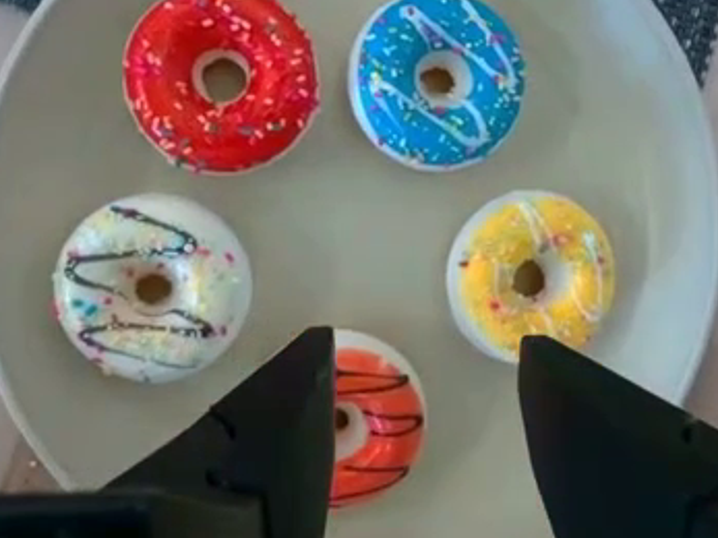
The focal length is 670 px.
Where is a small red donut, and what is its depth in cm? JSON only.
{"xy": [216, 21], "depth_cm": 16.8}
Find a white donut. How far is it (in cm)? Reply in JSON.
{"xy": [152, 278], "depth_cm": 17.1}
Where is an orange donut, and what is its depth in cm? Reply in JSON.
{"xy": [377, 390], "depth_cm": 17.7}
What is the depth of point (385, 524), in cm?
18.4
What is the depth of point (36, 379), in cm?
16.5
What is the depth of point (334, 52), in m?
0.187
